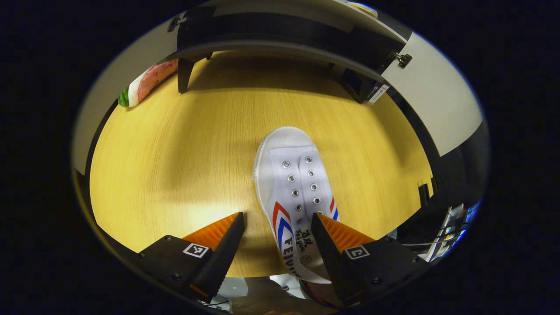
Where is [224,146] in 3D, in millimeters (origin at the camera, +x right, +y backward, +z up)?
(-77, -185, 20)

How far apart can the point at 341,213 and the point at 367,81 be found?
13.96 inches

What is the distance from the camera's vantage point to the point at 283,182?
140mm

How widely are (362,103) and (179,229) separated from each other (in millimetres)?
495

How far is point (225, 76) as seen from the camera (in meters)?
0.250

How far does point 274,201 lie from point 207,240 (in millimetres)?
74

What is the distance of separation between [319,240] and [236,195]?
11.2 centimetres

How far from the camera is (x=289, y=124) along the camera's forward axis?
0.729 feet

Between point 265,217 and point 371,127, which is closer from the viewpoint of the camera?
point 265,217

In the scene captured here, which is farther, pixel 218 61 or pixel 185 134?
pixel 218 61

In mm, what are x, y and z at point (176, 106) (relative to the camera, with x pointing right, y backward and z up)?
(-196, -195, 114)

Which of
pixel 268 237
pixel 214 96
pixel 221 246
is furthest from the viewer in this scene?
pixel 214 96

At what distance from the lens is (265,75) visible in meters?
0.272

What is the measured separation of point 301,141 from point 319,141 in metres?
0.066

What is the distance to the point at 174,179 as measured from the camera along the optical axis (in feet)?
0.496

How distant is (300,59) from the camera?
1.218 feet

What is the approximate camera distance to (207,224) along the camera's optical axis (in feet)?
0.449

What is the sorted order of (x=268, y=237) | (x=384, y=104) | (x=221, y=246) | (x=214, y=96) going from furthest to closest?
(x=384, y=104)
(x=214, y=96)
(x=268, y=237)
(x=221, y=246)

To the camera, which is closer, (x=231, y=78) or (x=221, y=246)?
(x=221, y=246)

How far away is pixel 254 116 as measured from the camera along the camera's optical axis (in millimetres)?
215

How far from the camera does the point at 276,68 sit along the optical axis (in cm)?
30.0

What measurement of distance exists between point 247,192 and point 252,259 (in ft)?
0.328

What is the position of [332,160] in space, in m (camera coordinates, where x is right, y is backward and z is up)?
(0.083, -0.210, -0.002)
